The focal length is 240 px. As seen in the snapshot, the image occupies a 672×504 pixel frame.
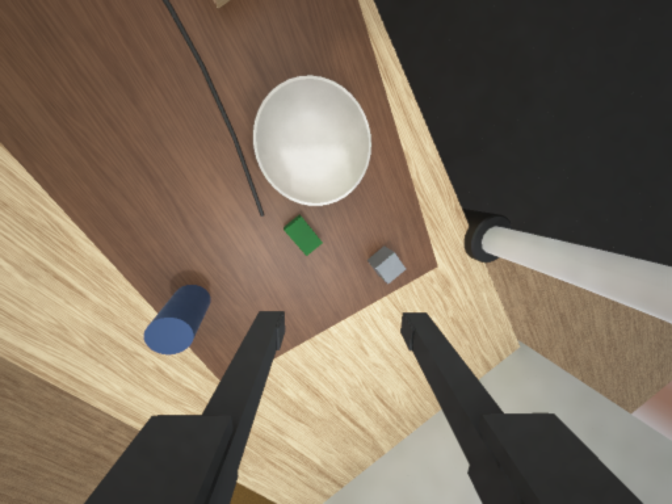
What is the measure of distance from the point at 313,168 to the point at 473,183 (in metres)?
0.770

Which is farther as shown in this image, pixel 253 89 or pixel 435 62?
pixel 435 62

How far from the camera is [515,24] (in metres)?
0.480

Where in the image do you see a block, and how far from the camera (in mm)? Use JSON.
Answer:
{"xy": [302, 235], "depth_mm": 337}

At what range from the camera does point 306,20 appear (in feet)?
0.934

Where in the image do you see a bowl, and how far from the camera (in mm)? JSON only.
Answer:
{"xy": [311, 141], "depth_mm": 321}

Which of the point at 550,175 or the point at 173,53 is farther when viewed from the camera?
the point at 550,175

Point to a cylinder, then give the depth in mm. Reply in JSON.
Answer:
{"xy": [177, 320], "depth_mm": 263}

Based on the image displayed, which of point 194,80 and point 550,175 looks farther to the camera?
point 550,175

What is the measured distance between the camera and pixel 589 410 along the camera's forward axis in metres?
0.434

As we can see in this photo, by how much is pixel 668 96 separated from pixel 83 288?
0.898 metres

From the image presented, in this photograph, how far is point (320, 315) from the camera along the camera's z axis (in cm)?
40.8

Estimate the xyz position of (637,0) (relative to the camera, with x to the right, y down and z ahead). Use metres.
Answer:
(0.435, -0.363, 0.346)

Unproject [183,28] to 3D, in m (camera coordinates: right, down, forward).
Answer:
(-0.163, -0.238, 0.255)

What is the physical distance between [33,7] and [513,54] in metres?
0.754

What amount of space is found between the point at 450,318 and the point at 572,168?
1.525ft

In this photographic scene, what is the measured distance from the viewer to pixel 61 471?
4.122ft

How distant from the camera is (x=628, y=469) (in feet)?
1.200

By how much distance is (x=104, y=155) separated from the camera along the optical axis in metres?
0.273

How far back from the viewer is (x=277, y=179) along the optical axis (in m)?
0.305
